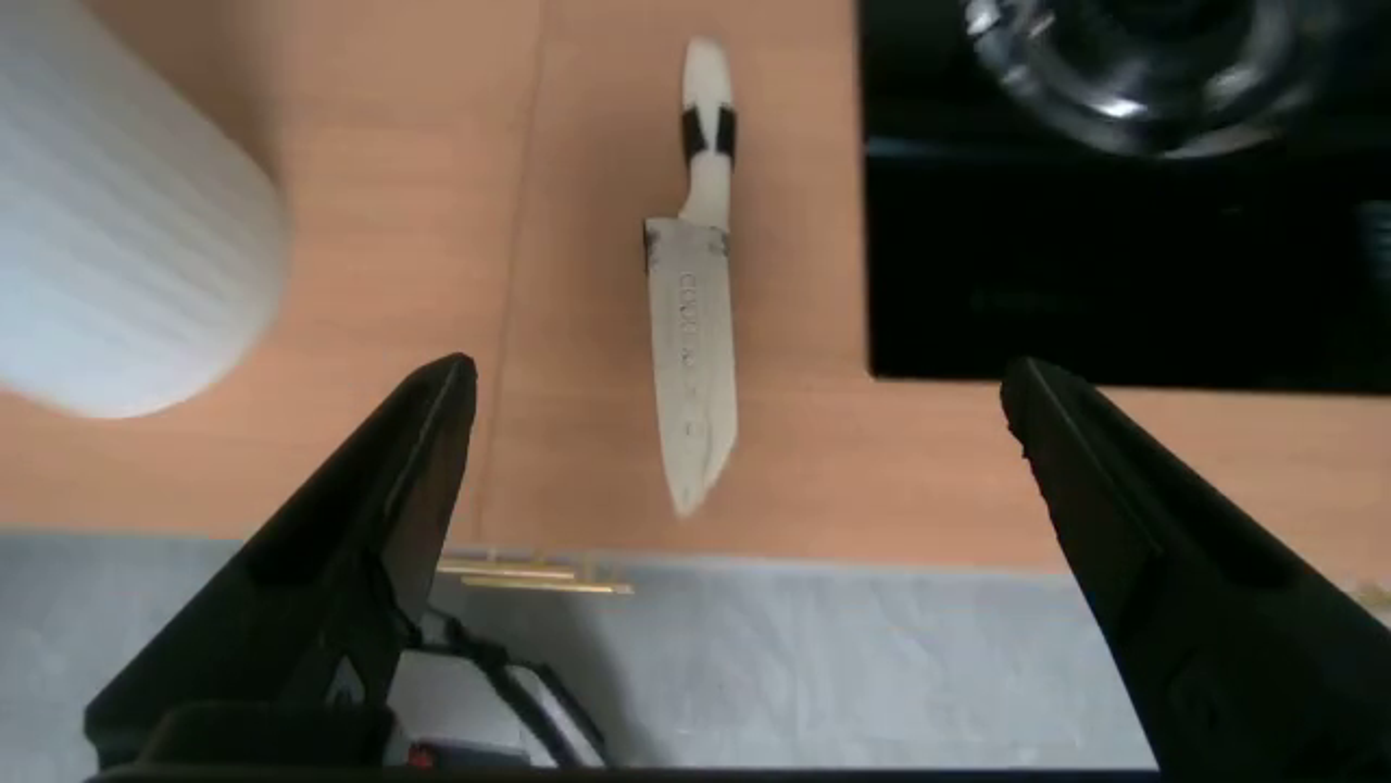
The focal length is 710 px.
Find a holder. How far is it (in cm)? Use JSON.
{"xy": [109, 218], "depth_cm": 27.3}
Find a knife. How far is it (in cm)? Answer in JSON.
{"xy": [696, 327], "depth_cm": 37.3}
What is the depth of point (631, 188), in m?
0.413
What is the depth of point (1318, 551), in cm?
36.4
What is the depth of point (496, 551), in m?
0.352
